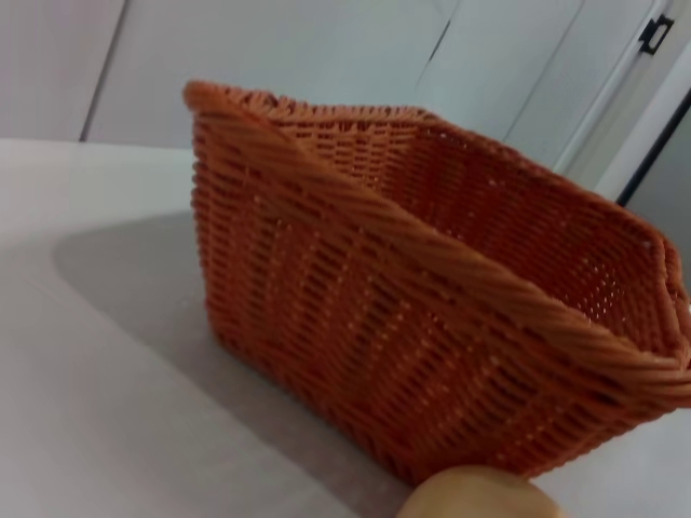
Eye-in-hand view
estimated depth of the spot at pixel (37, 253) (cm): 30
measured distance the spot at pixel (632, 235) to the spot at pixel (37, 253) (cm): 35
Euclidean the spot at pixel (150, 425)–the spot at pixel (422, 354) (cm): 10
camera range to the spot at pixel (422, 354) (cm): 23
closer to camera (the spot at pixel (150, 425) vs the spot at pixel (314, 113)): spot at pixel (150, 425)
